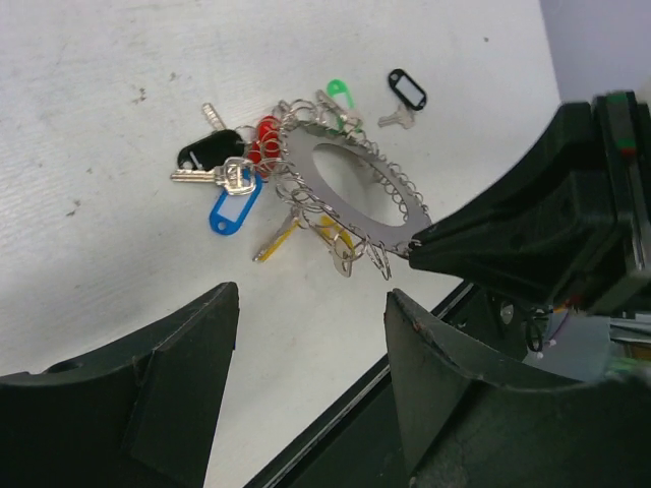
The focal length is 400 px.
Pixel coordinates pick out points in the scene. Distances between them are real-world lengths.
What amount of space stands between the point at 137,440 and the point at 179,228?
7.79 inches

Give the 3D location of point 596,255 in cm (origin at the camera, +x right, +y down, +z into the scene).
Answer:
(10.7, 0.3, 15.5)

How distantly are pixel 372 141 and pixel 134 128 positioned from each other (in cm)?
20.4

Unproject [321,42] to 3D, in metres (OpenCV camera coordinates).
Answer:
(-0.001, -0.172, 0.332)

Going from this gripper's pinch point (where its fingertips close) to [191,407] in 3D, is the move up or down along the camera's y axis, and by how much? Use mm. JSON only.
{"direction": "down", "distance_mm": 23}

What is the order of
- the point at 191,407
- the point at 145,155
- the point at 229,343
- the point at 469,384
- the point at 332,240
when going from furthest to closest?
1. the point at 332,240
2. the point at 145,155
3. the point at 229,343
4. the point at 191,407
5. the point at 469,384

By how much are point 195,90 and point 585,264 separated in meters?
0.244

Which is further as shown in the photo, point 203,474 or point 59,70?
point 59,70

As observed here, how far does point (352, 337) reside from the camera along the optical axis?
34.4 centimetres

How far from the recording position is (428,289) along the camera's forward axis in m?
0.413

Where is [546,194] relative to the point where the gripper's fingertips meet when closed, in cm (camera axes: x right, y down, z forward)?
(10.5, -4.1, 2.8)

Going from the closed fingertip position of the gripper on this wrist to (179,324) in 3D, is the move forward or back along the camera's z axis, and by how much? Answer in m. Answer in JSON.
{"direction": "back", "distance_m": 0.049}

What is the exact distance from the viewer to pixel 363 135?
1.171 ft

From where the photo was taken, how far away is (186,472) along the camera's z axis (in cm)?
9.8

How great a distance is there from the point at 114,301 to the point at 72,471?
0.191m

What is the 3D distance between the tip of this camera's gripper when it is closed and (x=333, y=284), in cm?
18.4

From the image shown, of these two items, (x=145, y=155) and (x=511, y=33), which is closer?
(x=145, y=155)

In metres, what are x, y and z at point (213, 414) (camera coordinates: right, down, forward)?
(-0.033, 0.050, 0.120)

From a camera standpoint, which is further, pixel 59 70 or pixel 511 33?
pixel 511 33

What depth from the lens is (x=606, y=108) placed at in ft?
0.487

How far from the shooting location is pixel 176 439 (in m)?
0.091

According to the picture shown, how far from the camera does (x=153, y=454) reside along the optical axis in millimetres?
79

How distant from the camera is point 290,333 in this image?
305 mm

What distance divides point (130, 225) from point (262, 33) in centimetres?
17.4

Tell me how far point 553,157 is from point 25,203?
0.254 metres

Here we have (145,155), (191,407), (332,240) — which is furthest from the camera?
(332,240)

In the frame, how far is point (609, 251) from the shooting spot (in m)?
0.152
